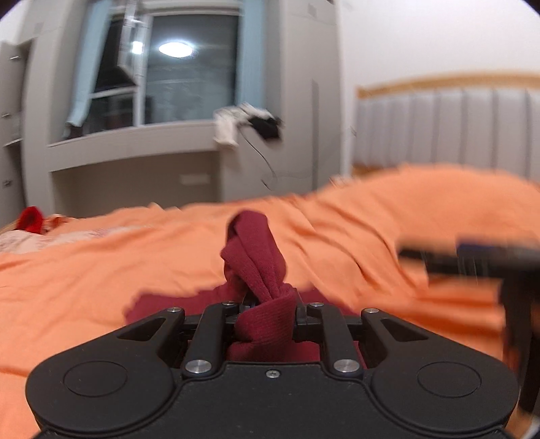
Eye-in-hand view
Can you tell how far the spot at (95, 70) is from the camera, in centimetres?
134.7 cm.
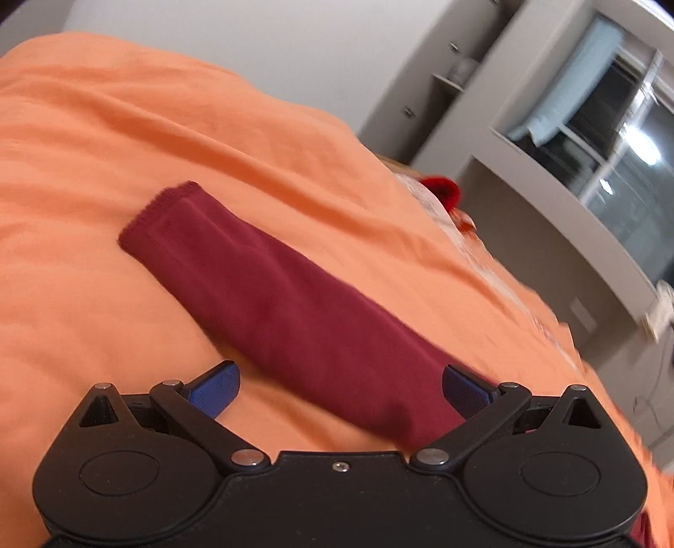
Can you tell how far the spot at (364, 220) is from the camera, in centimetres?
32.7 cm.
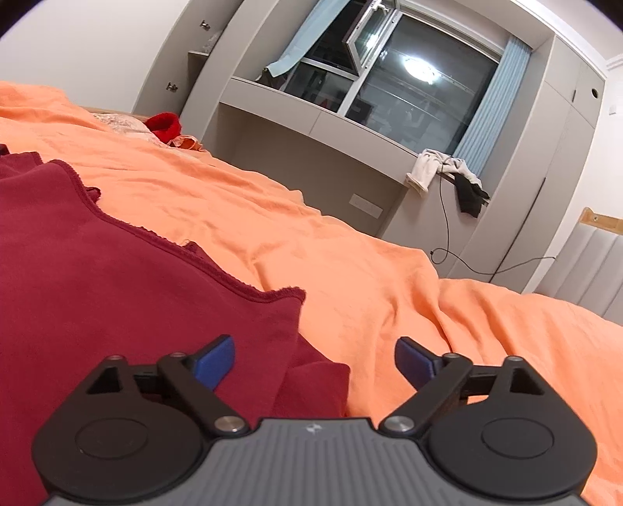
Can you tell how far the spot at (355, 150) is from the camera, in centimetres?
149.5 cm.
